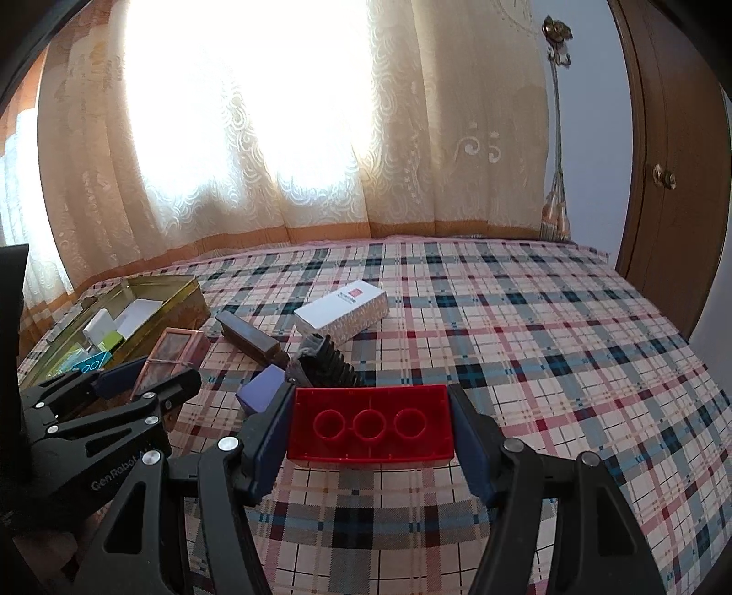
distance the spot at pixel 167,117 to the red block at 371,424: 22.4 inches
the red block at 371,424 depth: 4.1 inches
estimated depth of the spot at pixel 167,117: 12.0 inches
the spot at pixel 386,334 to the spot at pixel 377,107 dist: 13.2 inches
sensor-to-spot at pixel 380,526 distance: 4.7 inches
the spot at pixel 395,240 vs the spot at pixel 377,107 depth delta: 4.1 inches
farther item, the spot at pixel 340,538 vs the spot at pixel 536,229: The spot at pixel 536,229
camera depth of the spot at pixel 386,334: 9.9 inches
